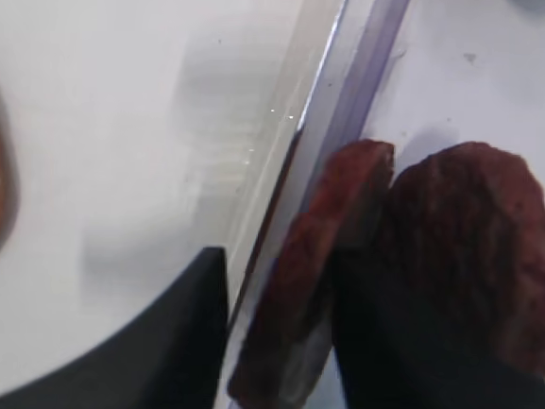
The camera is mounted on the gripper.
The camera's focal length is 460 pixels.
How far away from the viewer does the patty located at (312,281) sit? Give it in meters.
around 0.111 meters
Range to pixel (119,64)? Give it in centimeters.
around 16.5 centimeters
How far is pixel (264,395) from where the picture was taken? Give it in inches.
around 4.6 inches
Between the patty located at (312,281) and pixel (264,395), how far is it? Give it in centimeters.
around 3.1 centimeters
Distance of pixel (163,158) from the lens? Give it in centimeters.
around 17.5 centimeters
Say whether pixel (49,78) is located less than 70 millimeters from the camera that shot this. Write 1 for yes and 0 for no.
0
